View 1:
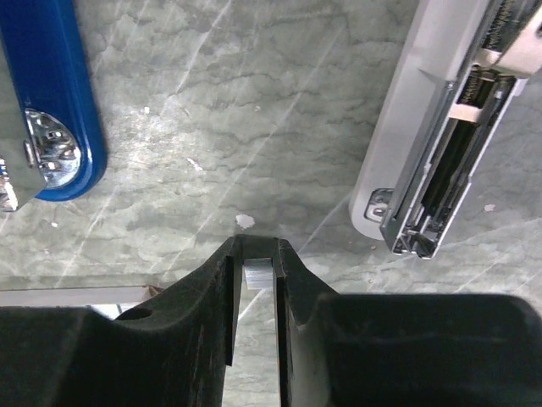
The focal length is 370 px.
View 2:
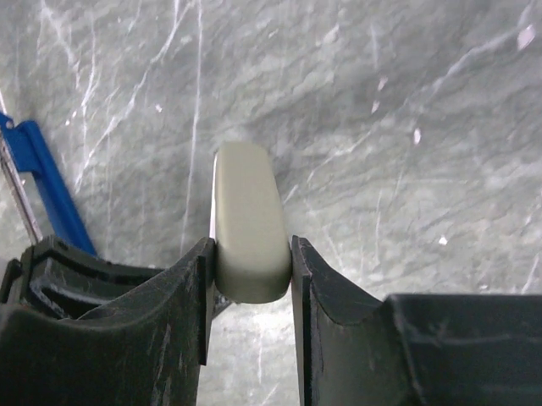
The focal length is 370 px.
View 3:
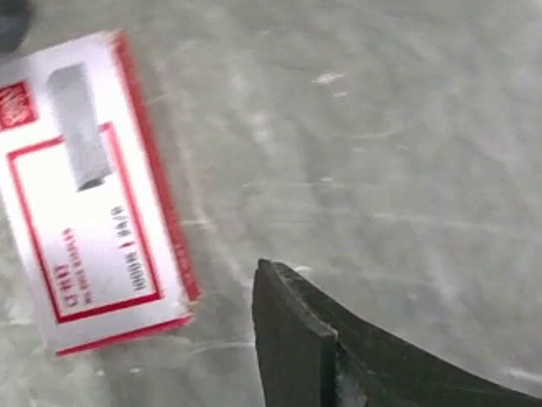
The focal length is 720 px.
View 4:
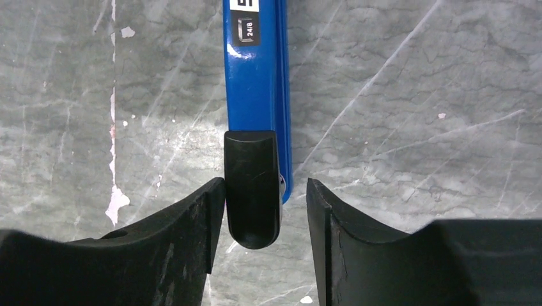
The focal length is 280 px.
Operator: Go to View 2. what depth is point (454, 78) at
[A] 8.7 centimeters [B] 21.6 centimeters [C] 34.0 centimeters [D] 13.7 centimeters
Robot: B
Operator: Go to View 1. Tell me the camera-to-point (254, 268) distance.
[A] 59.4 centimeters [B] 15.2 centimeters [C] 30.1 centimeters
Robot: B
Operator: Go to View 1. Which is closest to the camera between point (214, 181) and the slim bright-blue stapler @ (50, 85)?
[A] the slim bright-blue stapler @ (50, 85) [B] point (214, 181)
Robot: A
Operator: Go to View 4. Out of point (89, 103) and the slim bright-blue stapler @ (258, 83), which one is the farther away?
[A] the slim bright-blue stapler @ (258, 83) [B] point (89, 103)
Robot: B
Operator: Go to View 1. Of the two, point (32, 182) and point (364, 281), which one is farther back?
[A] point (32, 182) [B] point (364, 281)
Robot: B
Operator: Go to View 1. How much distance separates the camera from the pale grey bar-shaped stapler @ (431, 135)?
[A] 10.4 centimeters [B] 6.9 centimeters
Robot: A
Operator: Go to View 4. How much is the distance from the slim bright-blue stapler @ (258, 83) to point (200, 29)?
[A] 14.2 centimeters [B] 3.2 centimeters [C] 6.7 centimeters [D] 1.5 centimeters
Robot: C
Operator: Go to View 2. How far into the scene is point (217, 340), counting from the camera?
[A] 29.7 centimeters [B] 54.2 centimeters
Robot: A
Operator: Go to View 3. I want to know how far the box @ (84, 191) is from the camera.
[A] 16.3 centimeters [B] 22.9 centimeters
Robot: A
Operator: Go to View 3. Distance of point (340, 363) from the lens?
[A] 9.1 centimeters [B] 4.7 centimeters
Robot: A
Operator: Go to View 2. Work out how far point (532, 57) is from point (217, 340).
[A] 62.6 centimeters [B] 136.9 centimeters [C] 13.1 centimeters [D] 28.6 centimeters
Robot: D
